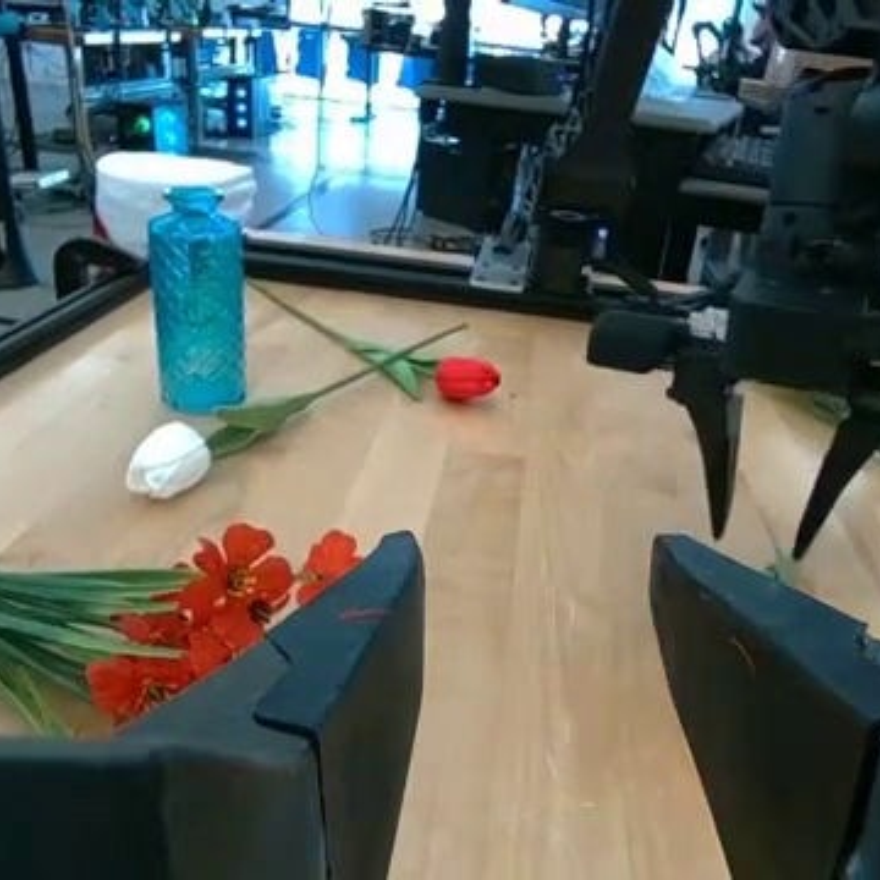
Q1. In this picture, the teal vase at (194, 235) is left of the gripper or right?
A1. left

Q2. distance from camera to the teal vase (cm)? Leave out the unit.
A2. 46.8

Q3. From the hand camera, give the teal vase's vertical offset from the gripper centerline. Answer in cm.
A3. 1.4 up

